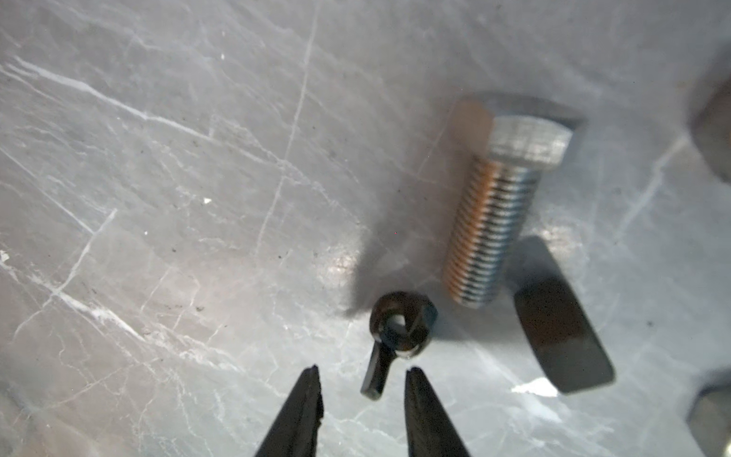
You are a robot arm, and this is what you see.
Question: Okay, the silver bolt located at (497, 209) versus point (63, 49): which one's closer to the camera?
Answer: The silver bolt located at (497, 209).

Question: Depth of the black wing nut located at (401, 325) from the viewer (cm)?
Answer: 10.6 centimeters.

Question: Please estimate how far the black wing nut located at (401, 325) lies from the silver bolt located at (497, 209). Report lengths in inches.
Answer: 2.0 inches.

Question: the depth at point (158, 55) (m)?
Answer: 0.097 meters.

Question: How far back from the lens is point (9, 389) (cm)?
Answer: 21.5 centimeters.

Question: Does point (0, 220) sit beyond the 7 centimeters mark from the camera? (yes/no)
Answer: Yes.

